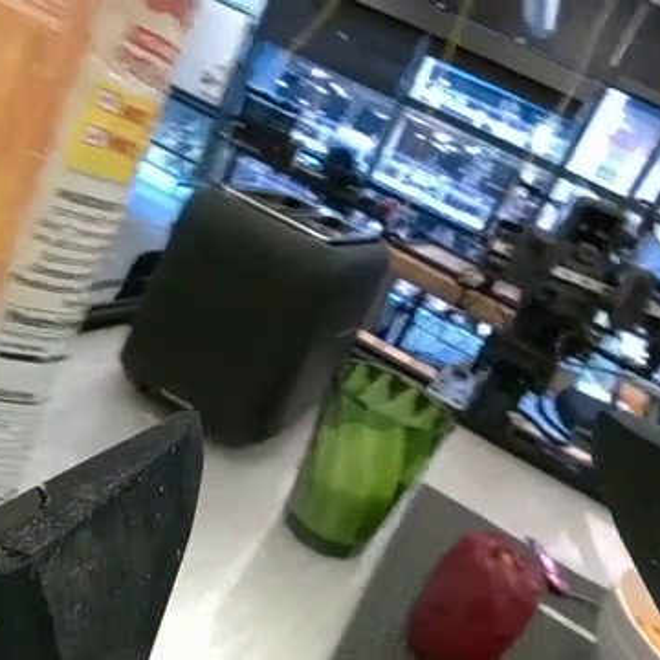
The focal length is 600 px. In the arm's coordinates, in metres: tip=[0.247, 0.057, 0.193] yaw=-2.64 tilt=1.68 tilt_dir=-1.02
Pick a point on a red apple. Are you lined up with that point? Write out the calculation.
Red apple: at (484, 585)
Spot straight below the gripper: below the image
Offset right in the image ~ 0.127 m
Offset up in the image ~ 0.180 m
Image right, in the arm's axes = (cos(yaw), sin(yaw)) = (cos(-2.64), sin(-2.64)) = (-0.877, -0.481)
Image up, in the arm's axes = (-sin(yaw), cos(yaw)) = (0.481, -0.877)
Move = offset right * image right + offset up * image up = 0.127 * (-0.877, -0.481) + 0.180 * (0.481, -0.877) = (-0.025, -0.219) m
Goal = tip + move = (0.247, 0.057) + (-0.025, -0.219) = (0.222, -0.162) m
Distance to move = sqrt((-0.025)**2 + (-0.219)**2) = 0.220 m
Lined up (within 0.02 m)? 0.220 >= 0.02, so no
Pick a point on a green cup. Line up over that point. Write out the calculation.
Green cup: at (384, 424)
Spot straight below the gripper: below the image
Offset right in the image ~ 0.051 m
Offset up in the image ~ 0.246 m
Image right, in the arm's axes = (cos(yaw), sin(yaw)) = (cos(-2.64), sin(-2.64)) = (-0.877, -0.481)
Image up, in the arm's axes = (-sin(yaw), cos(yaw)) = (0.481, -0.877)
Move = offset right * image right + offset up * image up = 0.051 * (-0.877, -0.481) + 0.246 * (0.481, -0.877) = (0.074, -0.240) m
Goal = tip + move = (0.247, 0.057) + (0.074, -0.240) = (0.321, -0.183) m
Distance to move = sqrt(0.074**2 + (-0.240)**2) = 0.251 m
Lined up before the move (within 0.02 m)? 0.251 >= 0.02, so no
